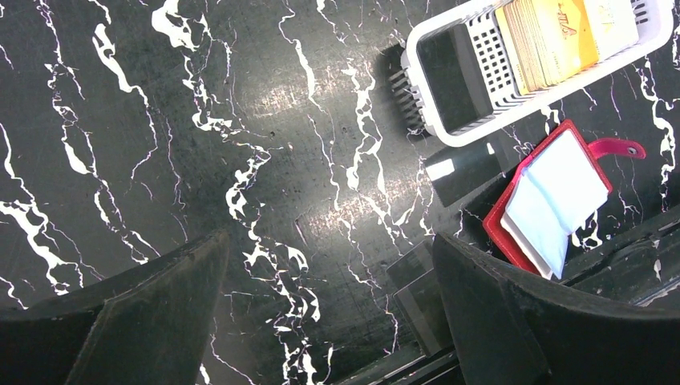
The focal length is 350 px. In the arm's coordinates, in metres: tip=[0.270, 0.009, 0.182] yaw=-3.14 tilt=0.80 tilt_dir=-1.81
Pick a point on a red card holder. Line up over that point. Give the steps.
Red card holder: pixel (605, 146)
Spot straight below the gripper: (285, 195)
Gap right in the image ≈ 0.341 m
Gap up in the image ≈ 0.048 m
Image right, in the arm's axes = (cos(yaw), sin(yaw)) = (cos(-3.14), sin(-3.14)) = (-1.000, -0.002)
Image up, in the arm's axes = (-sin(yaw), cos(yaw)) = (0.002, -1.000)
Move = gap right · image right + gap up · image up = 0.341 · (-1.000, -0.002) + 0.048 · (0.002, -1.000) = (-0.341, -0.049) m
Goal = tip + move = (0.270, 0.009) + (-0.341, -0.049) = (-0.071, -0.040) m
Distance to move = √((-0.341)² + (-0.049)²) = 0.345 m
Lined up to begin with (within 0.02 m)? 0.345 ≥ 0.02, so no
